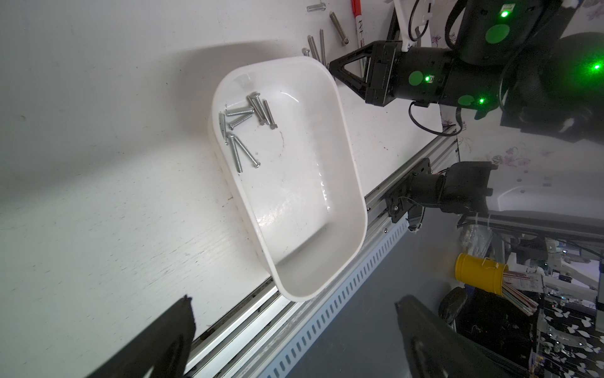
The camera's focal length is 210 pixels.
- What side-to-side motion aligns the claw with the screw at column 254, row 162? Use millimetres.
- 54 millimetres to the left
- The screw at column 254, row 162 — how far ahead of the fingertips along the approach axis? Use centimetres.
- 18.3 centimetres
